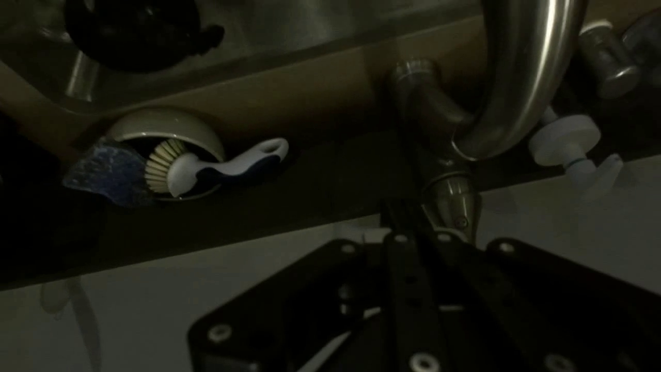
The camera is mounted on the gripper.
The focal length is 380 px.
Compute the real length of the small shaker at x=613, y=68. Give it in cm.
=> 7.9 centimeters.
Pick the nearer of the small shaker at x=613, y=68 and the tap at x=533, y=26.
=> The tap.
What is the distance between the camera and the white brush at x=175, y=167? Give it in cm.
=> 40.0 centimeters.
